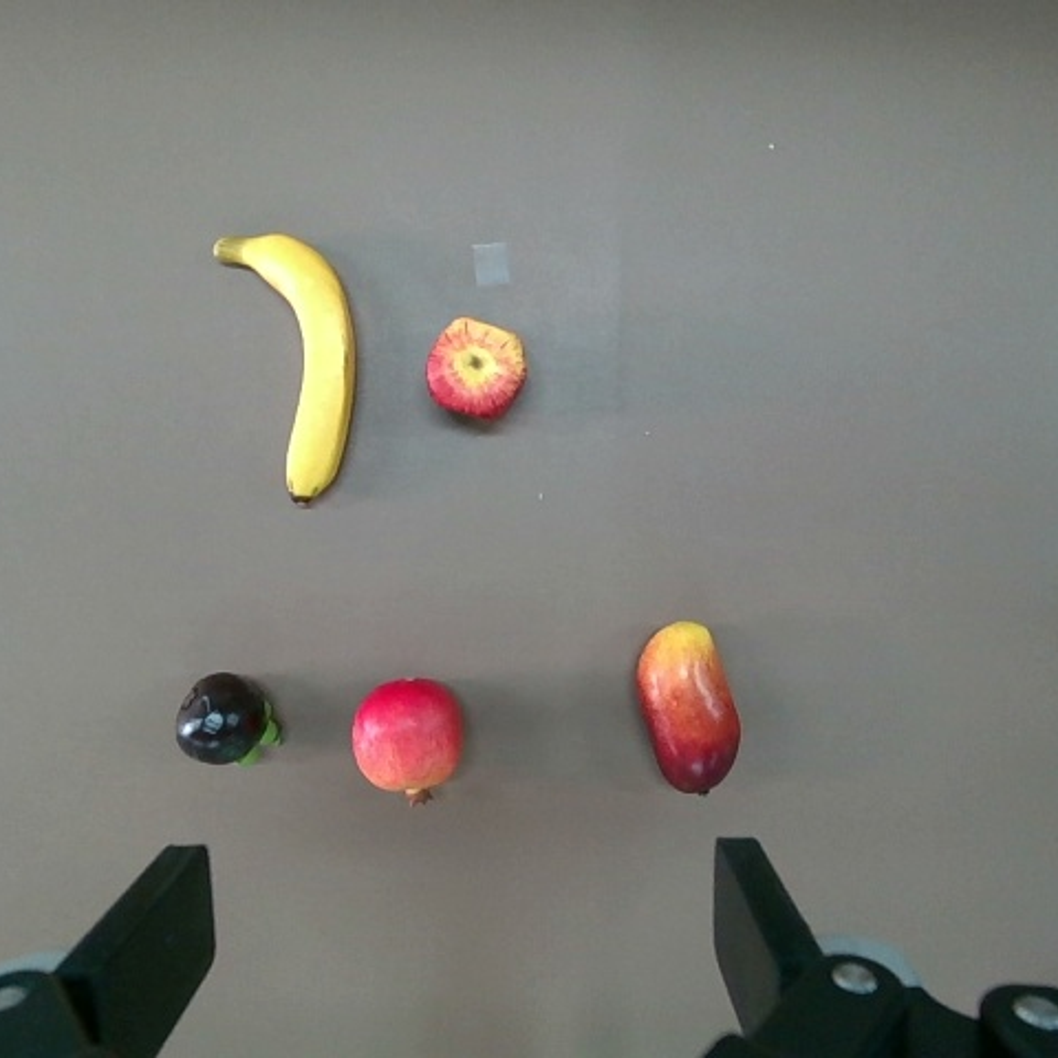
the red apple at (479, 358), width
Measure in centimeters.
about 6.3cm
How far into the scene is the long curved yellow banana at (292, 265), counting from the camera? Measure in centimeters.
about 57.9cm
Give me the direct distance from the red apple at (479, 358) to the long curved yellow banana at (292, 265). Measure in centimeters.
about 14.8cm
